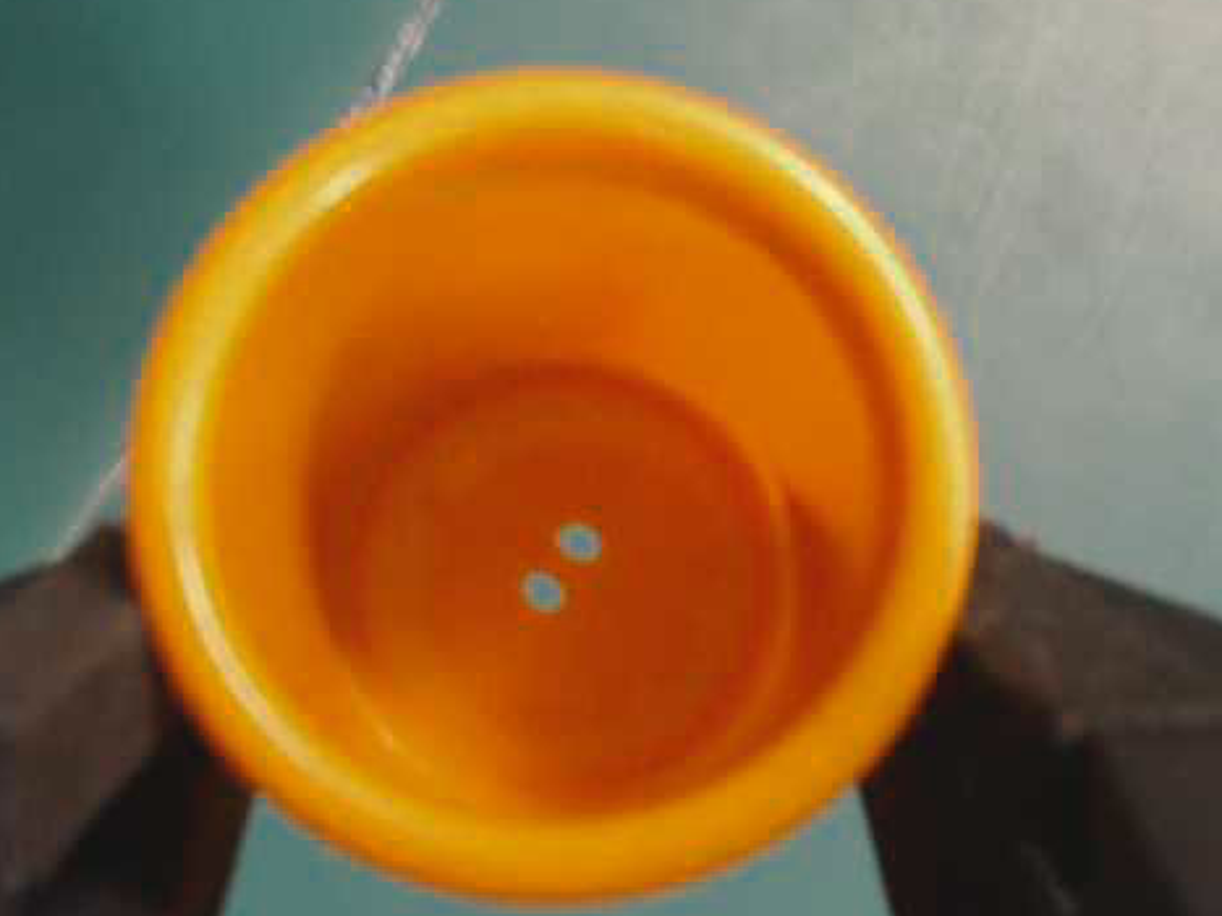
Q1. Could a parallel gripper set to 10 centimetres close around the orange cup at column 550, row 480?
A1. Yes.

